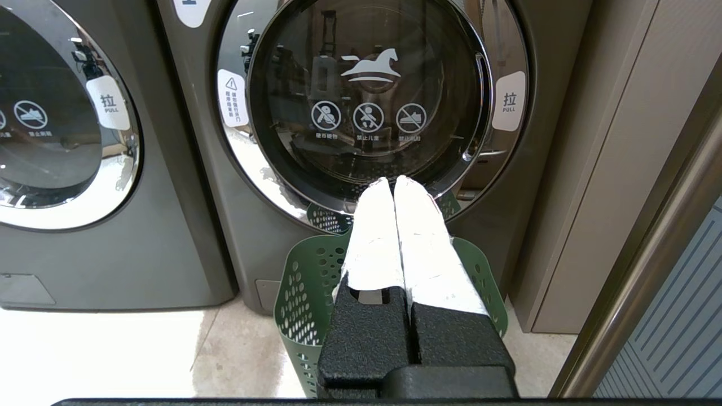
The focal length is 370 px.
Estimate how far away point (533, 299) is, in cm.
84.2
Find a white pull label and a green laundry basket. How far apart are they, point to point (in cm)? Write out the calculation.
White pull label: at (104, 91), depth ~ 64.1 cm
Green laundry basket: at (314, 261), depth ~ 76.3 cm
Gap in the image plane ~ 48.1 cm
Depth gap = 76.3 - 64.1 = 12.2 cm
Straight-line distance = sqrt(gap in the image plane**2 + depth gap**2) = sqrt(48.1**2 + 12.2**2) = 49.6 cm
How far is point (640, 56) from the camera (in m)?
0.534
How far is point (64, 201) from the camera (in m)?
0.763
